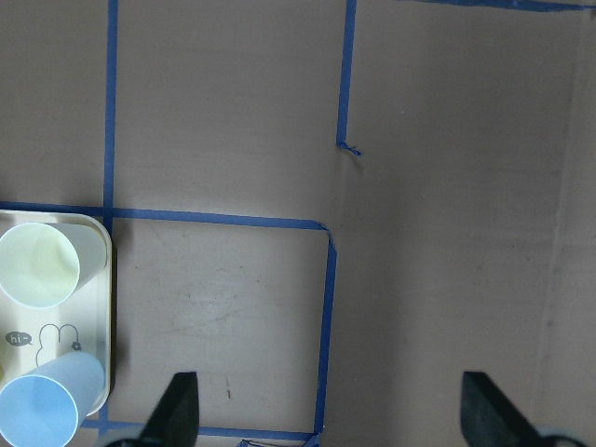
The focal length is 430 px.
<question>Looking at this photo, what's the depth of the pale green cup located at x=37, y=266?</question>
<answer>0.445 m</answer>
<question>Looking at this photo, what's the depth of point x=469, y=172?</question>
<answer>0.457 m</answer>
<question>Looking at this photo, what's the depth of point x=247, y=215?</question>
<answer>0.460 m</answer>
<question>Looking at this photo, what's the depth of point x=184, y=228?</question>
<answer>0.461 m</answer>
